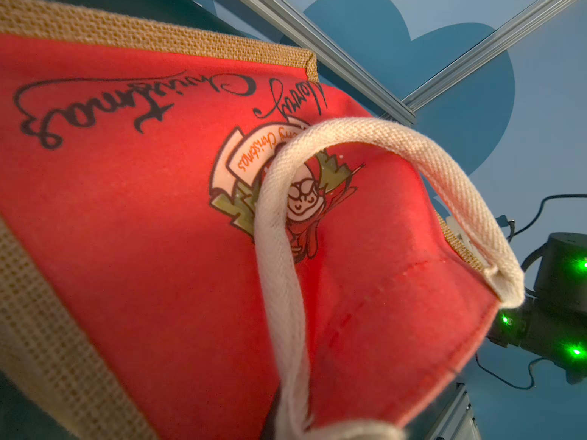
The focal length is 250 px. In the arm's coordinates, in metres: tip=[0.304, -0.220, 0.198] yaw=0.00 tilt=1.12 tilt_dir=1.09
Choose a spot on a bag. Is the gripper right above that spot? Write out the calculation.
Bag: at (123, 126)
Going straight down, the gripper lands at: (303, 361)
Offset right in the image ≈ -0.074 m
Offset up in the image ≈ 0.082 m
Image right, in the arm's axes = (cos(yaw), sin(yaw)) = (cos(0.00), sin(0.00)) = (1.000, 0.000)
Image up, in the arm's axes = (-sin(yaw), cos(yaw)) = (0.000, 1.000)
Move = offset right × image right + offset up × image up = -0.074 × (1.000, 0.000) + 0.082 × (0.000, 1.000) = (-0.074, 0.082) m
Target = tip + move = (0.304, -0.220) + (-0.074, 0.082) = (0.230, -0.138) m
Length of the move = √((-0.074)² + 0.082²) = 0.110 m
Lined up (within 0.02 m)? 0.110 ≥ 0.02, so no
